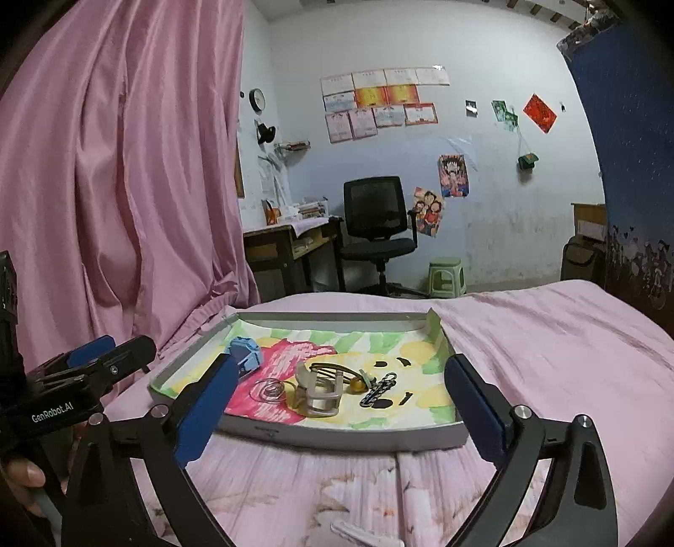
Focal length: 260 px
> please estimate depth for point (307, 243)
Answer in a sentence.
Along the camera's viewing axis, point (307, 243) is 1.35 m out.
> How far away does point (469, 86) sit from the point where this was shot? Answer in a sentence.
The camera's distance to point (469, 86) comes out to 1.54 m.
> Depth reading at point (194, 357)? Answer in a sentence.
The estimated depth of point (194, 357) from the camera is 0.32 m.
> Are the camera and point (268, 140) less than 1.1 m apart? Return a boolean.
False
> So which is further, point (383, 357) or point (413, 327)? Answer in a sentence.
Comparing point (383, 357) with point (413, 327), the object at greater depth is point (413, 327).
